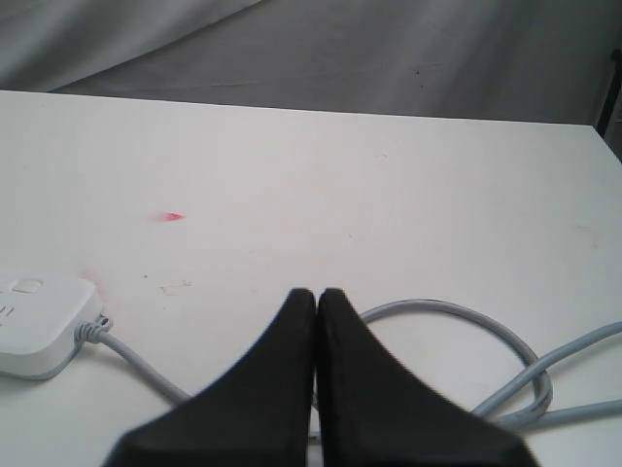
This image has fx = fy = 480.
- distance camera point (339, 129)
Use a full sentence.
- Measured from the camera, point (339, 129) is 63.3 cm away.
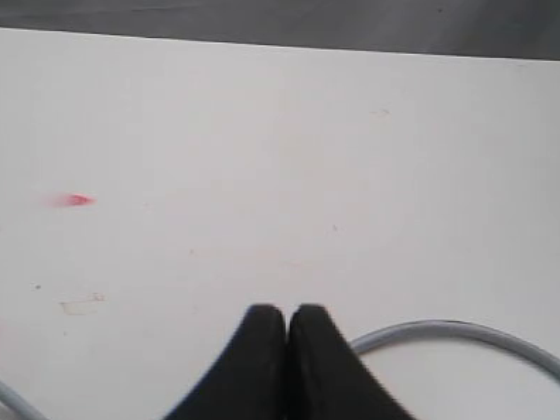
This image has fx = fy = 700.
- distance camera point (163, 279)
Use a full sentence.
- Measured from the camera, point (163, 279) is 40.1 cm away.
